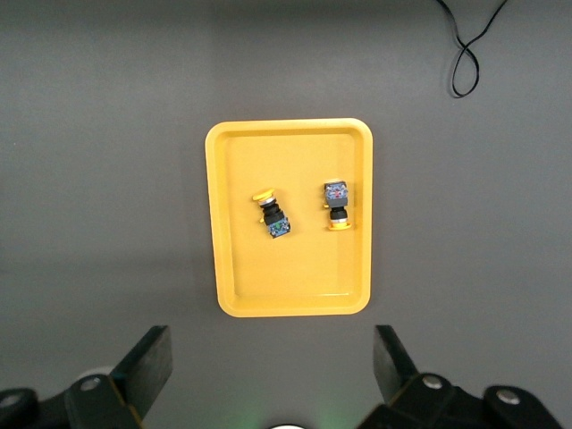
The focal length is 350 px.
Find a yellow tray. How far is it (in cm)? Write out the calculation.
Pixel: (308, 272)
Endpoints: (288, 120), (293, 314)
Span in pixels = √((293 - 288)² + (314 - 120)²) = 194 px
Physical span ≈ 33.3 cm
Distance from the camera = focal length × physical span / span in pixels = 350 × 33.3 / 194 = 60.1 cm
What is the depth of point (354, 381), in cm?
66.7
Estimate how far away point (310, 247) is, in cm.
61.0
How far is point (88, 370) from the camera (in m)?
0.667
